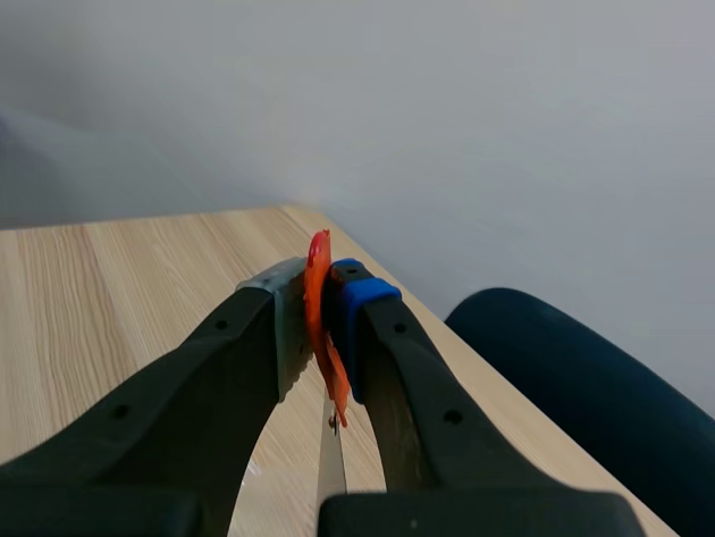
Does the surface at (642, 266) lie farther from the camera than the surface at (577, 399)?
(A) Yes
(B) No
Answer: A
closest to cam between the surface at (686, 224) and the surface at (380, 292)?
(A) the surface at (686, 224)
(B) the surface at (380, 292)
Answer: B
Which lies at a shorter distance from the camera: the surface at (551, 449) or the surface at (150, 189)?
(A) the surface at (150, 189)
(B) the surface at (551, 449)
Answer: B
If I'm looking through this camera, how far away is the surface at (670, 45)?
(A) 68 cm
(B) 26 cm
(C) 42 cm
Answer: A
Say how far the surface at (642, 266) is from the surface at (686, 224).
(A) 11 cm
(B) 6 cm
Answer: A
